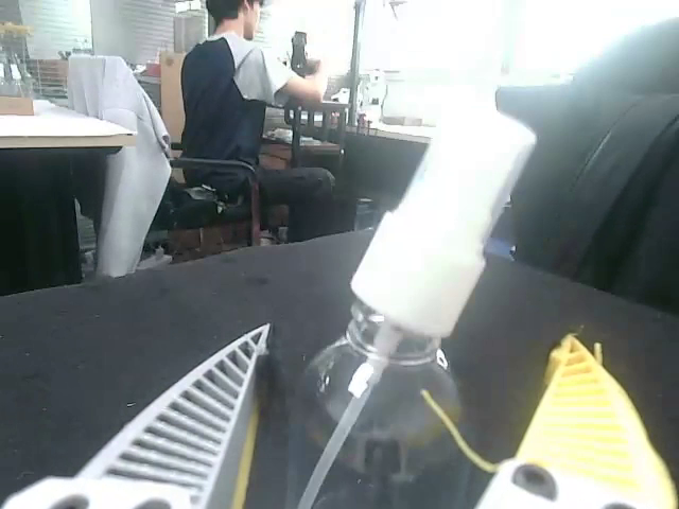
<question>Compare the capped bottle at x=382, y=398 with the surface at x=142, y=22: which one is closer to the camera?
(1) the surface at x=142, y=22 (2) the capped bottle at x=382, y=398</question>
<answer>2</answer>
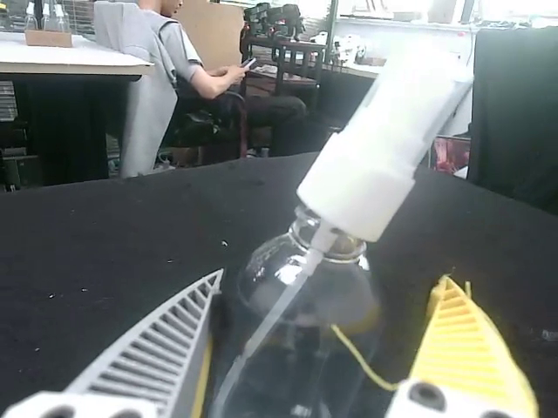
<question>Compare the surface at x=48, y=84 with the topped bottle at x=305, y=331: which one is closer to the camera?
(1) the topped bottle at x=305, y=331 (2) the surface at x=48, y=84</question>
<answer>1</answer>
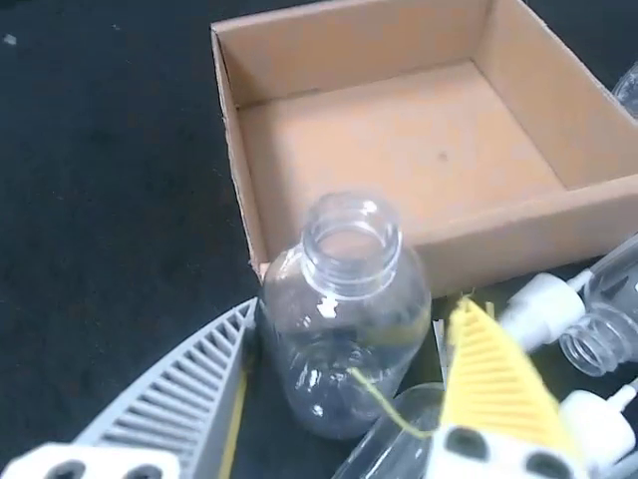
<question>Compare the surface at x=486, y=28 with the surface at x=586, y=124: which one is closer to the camera?
(1) the surface at x=486, y=28 (2) the surface at x=586, y=124</question>
<answer>2</answer>
